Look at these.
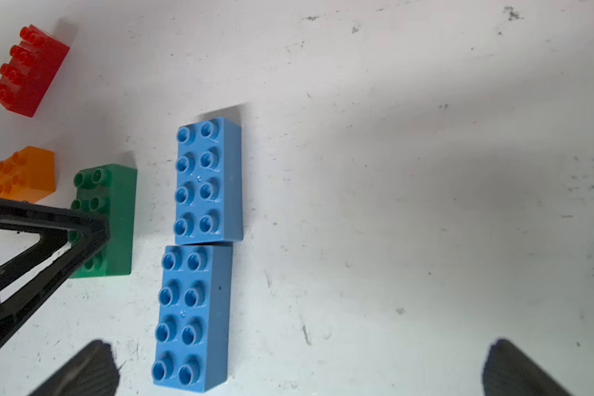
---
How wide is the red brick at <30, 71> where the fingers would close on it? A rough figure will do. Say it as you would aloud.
Four centimetres.
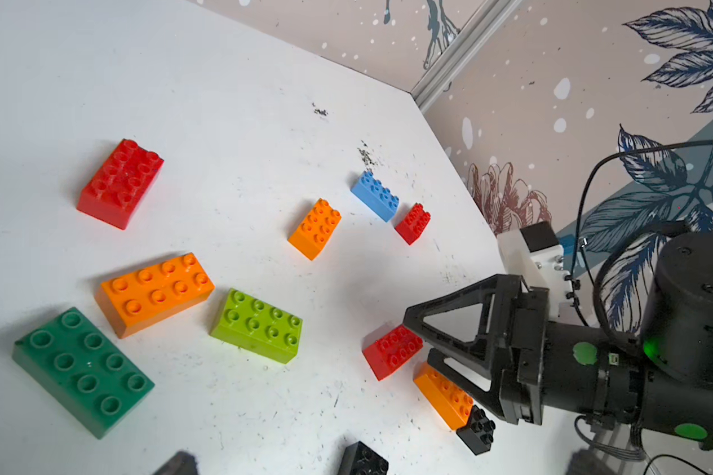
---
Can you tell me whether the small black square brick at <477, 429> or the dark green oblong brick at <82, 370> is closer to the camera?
The dark green oblong brick.
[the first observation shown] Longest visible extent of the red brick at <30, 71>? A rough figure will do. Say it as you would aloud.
Six centimetres.
